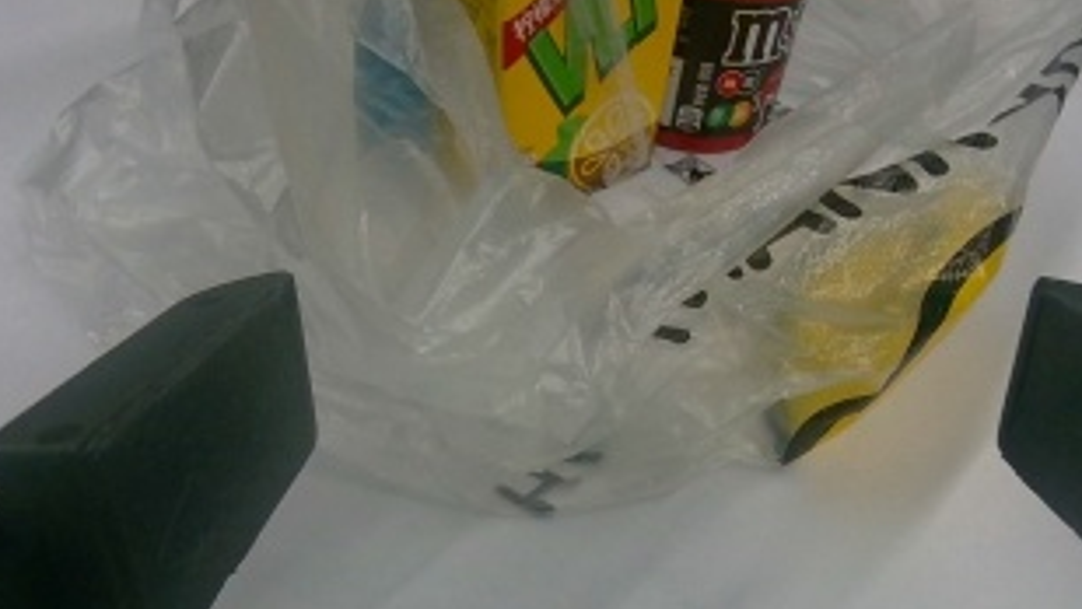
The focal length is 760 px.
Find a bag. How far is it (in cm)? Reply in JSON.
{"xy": [628, 372], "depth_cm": 16.0}
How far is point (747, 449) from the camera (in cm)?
19.1
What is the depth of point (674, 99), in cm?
26.4
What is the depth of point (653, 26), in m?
0.227
